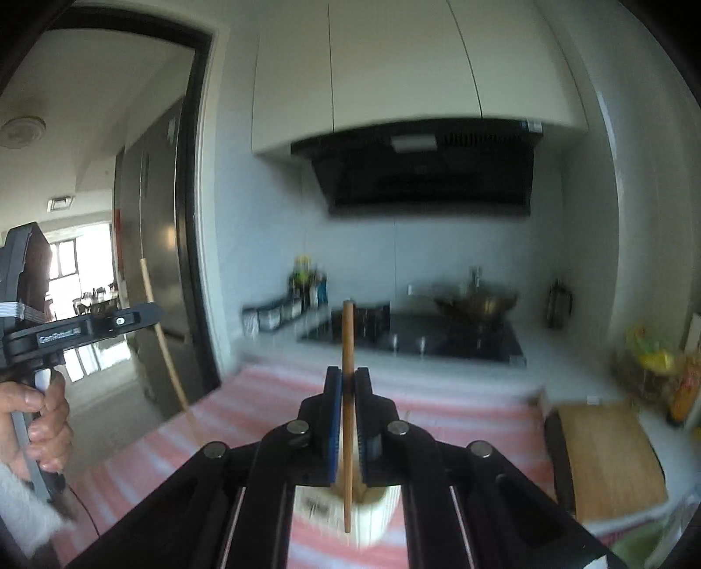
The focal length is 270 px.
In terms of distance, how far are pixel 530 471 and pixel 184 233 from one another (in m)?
1.209

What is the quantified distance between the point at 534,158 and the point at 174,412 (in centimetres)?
235.8

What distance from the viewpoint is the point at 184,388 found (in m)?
1.141

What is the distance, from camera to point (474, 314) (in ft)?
2.504

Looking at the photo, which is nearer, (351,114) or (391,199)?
(351,114)

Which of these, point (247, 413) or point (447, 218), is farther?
point (447, 218)

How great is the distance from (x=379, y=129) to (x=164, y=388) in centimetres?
174.1

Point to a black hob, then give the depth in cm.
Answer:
(438, 337), 89.4 cm

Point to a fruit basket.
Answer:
(648, 363)

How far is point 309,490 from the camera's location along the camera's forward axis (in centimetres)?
28.0

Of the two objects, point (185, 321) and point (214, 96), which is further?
point (185, 321)

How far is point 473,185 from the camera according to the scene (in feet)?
2.849

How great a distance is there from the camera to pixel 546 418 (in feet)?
1.403

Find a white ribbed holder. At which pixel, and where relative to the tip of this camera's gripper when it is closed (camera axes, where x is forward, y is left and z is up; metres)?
(373, 516), offset (0.123, -0.032, -0.226)

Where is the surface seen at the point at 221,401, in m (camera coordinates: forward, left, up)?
(0.658, 0.346, -0.275)

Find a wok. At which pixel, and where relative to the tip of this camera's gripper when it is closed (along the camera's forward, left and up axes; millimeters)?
(475, 303), offset (622, -390, 32)

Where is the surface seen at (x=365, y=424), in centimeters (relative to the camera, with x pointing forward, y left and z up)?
(8.4, -0.6, -4.1)

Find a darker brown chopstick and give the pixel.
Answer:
[348, 342]

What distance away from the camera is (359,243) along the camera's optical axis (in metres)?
1.267

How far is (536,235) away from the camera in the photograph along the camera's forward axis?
0.919 metres

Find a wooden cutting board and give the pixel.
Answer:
[609,459]

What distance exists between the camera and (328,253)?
1.342 m

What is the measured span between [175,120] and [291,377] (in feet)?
3.732
